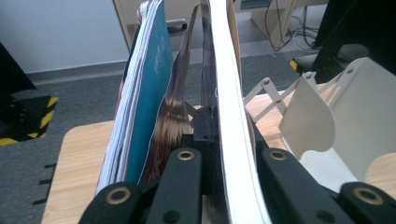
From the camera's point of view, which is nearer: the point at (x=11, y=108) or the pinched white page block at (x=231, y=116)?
The pinched white page block at (x=231, y=116)
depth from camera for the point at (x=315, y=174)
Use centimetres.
35.4 cm
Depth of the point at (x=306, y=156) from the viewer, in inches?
14.8 in
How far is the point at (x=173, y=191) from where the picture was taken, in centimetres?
5.7 cm
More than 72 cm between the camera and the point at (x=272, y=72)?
Yes
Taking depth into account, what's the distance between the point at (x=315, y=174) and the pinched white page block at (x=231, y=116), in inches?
14.1 in
